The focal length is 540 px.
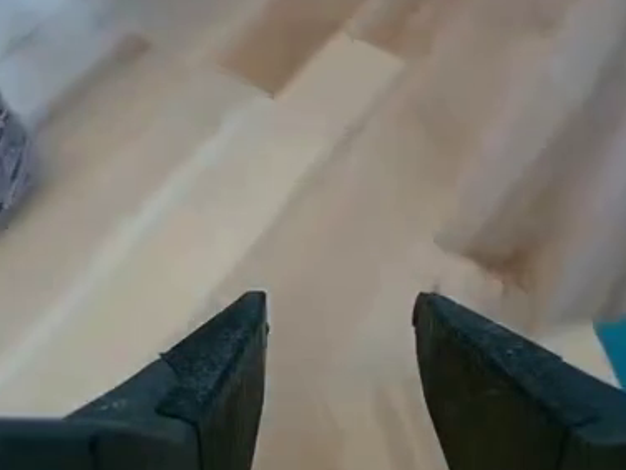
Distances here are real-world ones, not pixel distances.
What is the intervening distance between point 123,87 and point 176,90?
0.026 metres

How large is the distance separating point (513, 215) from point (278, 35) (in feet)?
0.463

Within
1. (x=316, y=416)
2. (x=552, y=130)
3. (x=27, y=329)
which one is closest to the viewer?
(x=316, y=416)

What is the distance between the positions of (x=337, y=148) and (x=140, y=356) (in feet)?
0.376

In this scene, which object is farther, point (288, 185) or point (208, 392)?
point (288, 185)

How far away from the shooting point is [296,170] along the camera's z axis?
8.75 inches

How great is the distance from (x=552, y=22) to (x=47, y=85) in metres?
0.250

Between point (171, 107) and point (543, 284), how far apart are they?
0.559ft

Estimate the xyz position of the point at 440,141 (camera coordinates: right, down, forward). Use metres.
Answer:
(0.054, -0.040, 0.231)

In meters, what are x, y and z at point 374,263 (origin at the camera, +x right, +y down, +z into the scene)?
(0.022, 0.010, 0.201)

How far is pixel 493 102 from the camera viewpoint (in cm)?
24.4

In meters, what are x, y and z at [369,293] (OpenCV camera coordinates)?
(0.020, 0.021, 0.196)

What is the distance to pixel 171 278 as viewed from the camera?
0.197 metres

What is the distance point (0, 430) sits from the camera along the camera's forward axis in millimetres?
35

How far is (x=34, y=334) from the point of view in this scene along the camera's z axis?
0.185 m

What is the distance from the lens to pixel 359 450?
0.149 m

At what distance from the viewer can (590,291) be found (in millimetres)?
197

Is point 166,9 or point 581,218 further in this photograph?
point 166,9

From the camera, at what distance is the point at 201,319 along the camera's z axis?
0.189 m

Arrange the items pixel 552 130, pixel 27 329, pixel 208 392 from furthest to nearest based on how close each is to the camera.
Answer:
pixel 552 130, pixel 27 329, pixel 208 392

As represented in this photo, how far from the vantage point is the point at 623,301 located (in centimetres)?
19.6

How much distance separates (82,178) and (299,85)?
105 mm

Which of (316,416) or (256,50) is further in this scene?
(256,50)
